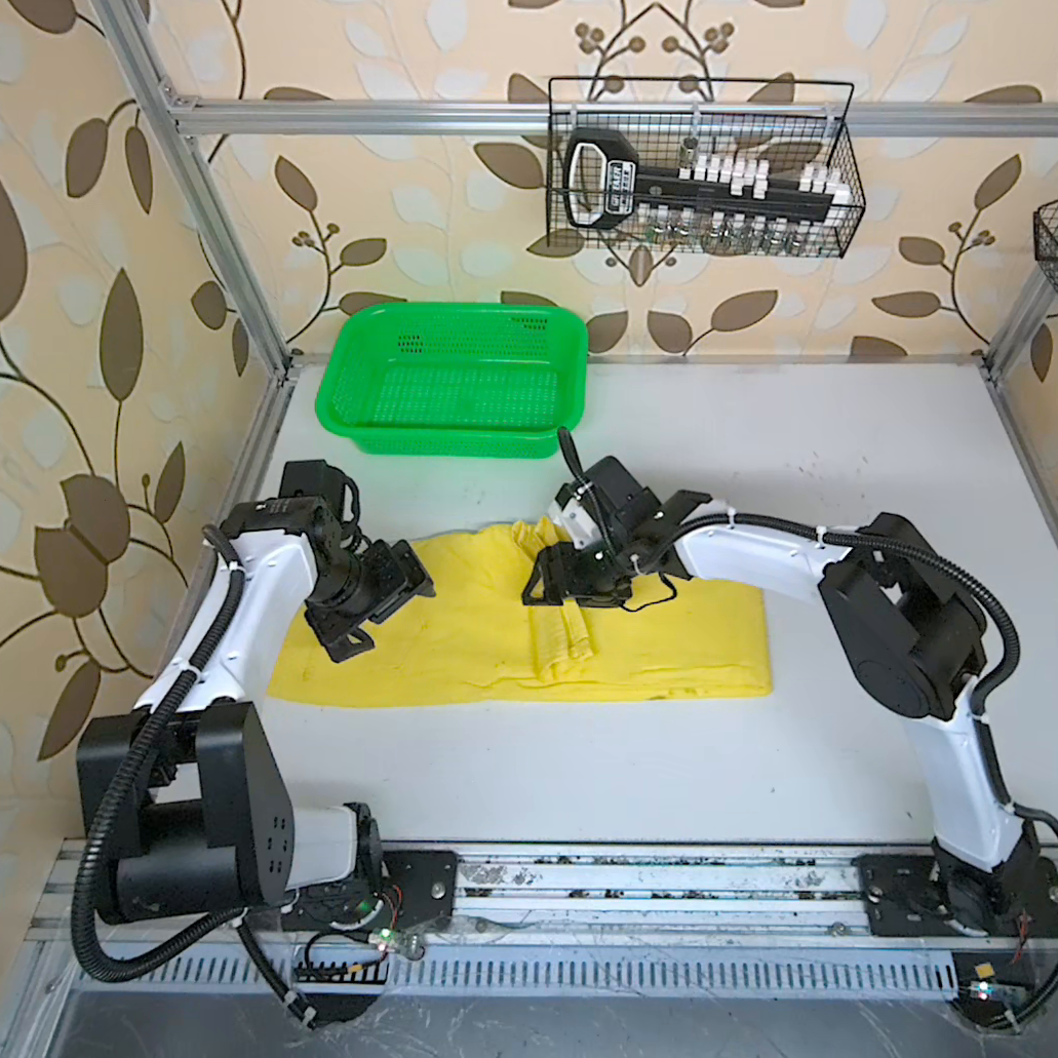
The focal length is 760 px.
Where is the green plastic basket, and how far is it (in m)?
(405, 378), 1.205 m
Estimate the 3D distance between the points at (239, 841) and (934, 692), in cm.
45.8
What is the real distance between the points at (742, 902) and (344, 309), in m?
0.965
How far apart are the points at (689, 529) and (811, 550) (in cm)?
12.5
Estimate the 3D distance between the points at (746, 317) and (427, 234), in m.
0.506
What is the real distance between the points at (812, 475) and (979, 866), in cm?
55.0
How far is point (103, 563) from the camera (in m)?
0.847
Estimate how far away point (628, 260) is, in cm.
111.8
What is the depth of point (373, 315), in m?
1.161
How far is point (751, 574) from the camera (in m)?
0.647
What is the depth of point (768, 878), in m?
0.769
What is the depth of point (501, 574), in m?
0.971
